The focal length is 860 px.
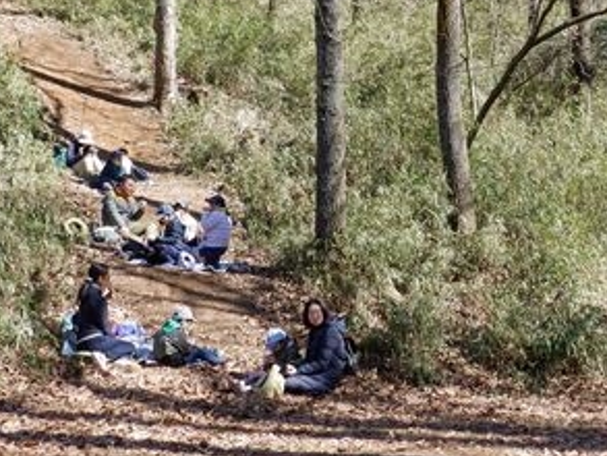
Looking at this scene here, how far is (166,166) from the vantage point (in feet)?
43.9

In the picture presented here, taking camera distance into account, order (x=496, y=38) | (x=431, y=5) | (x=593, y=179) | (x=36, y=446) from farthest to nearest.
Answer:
(x=431, y=5)
(x=496, y=38)
(x=593, y=179)
(x=36, y=446)

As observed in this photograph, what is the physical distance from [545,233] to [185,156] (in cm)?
588

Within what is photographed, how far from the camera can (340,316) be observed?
8.70 m

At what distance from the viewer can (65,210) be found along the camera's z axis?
1054 centimetres

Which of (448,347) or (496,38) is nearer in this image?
(448,347)

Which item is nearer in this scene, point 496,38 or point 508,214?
point 508,214

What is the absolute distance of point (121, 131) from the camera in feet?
46.2

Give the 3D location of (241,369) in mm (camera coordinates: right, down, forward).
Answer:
(-533, 1241, 7788)

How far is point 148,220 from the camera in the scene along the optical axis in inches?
421

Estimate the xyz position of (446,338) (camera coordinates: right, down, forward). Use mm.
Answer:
(1367, 1051, 8220)

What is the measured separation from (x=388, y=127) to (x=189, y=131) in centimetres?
320

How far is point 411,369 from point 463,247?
2.73m

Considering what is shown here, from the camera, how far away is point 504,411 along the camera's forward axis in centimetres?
689

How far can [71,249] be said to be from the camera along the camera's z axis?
32.2 ft

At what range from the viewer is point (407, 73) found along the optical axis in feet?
51.0

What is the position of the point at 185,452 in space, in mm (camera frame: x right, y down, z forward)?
(-784, 1509, 6039)

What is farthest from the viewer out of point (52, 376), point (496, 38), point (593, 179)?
point (496, 38)

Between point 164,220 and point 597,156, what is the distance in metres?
6.42

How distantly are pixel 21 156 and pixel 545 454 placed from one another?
7573 mm

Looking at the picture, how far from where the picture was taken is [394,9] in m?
18.9

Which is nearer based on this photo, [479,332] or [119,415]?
[119,415]

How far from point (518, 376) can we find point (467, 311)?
1.38 metres
